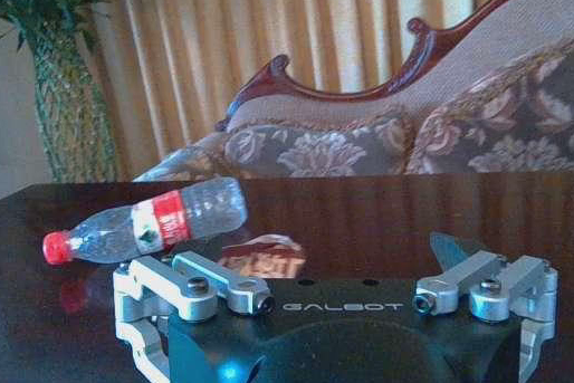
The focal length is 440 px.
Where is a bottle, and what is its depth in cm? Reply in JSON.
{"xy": [116, 235], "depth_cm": 44.4}
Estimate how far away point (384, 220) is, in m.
0.48
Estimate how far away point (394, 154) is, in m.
1.53
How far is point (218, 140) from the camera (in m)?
1.83
